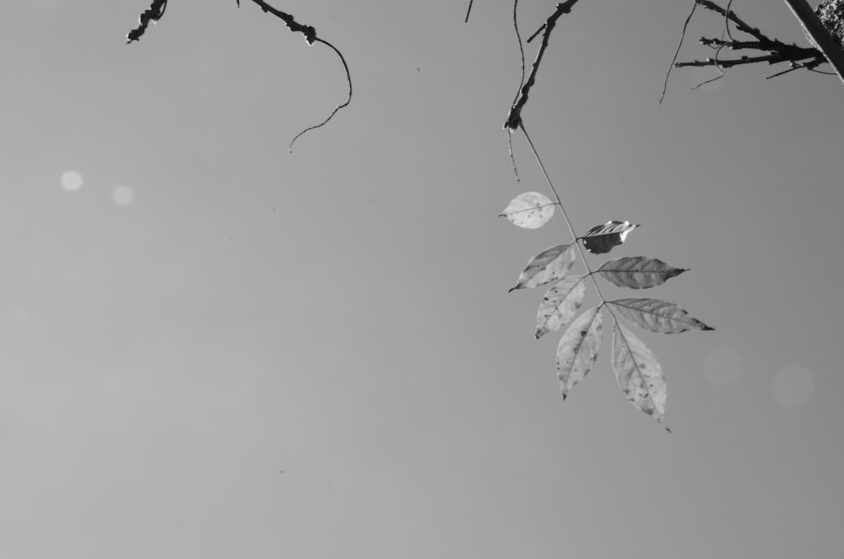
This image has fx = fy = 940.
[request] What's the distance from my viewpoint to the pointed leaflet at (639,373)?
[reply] Estimated at 446 millimeters.
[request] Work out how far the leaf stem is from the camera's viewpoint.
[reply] Estimated at 504 millimeters.
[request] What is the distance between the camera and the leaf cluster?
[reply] It's about 470 millimeters away.
